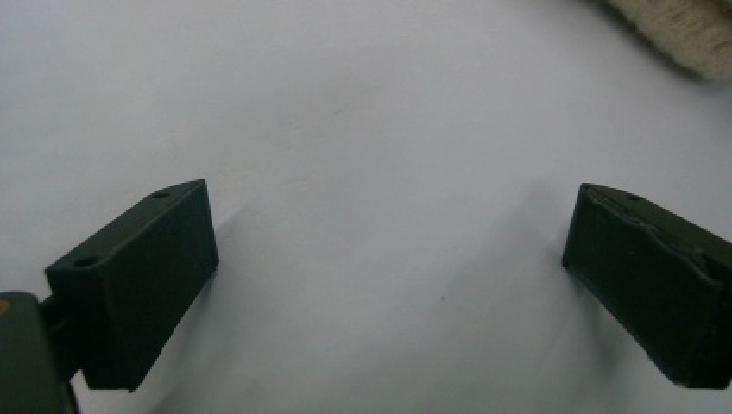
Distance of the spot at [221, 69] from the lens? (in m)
0.125 metres
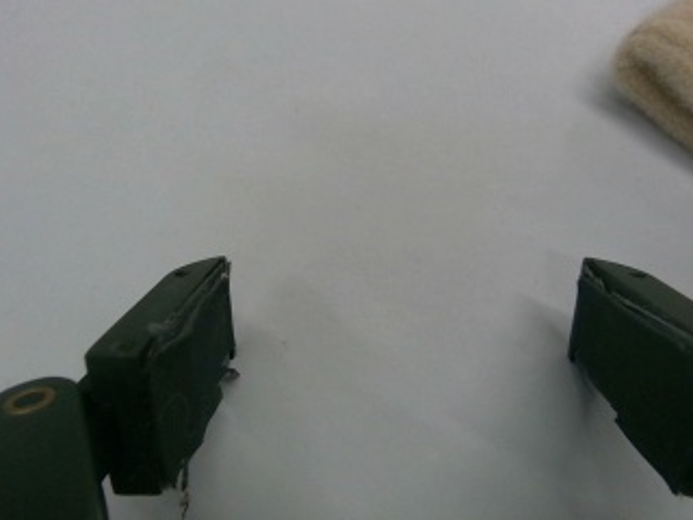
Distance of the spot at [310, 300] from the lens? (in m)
0.113 metres
